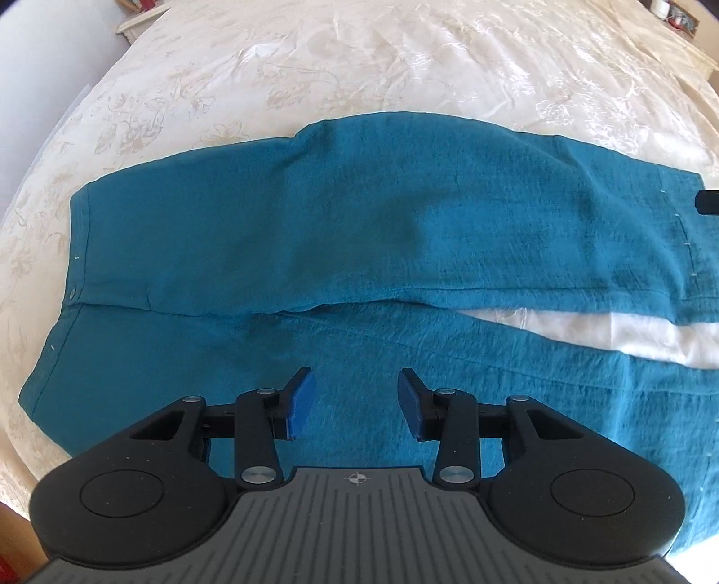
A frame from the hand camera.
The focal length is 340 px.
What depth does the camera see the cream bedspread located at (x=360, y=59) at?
39.4 centimetres
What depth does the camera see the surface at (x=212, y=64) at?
43.2 centimetres
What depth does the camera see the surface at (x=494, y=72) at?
37.2 centimetres
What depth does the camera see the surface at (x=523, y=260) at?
25.5 centimetres
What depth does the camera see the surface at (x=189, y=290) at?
27.5 centimetres
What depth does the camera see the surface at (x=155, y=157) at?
37.6 centimetres
